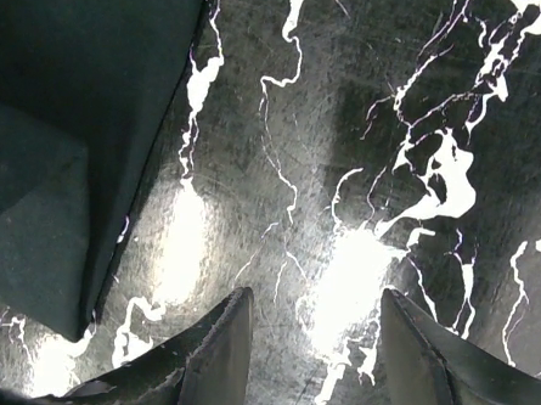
For alignment with the black cloth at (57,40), would you move the gripper left or right? left
Forward gap along the approach axis between gripper tips and the black cloth? 14.6 cm
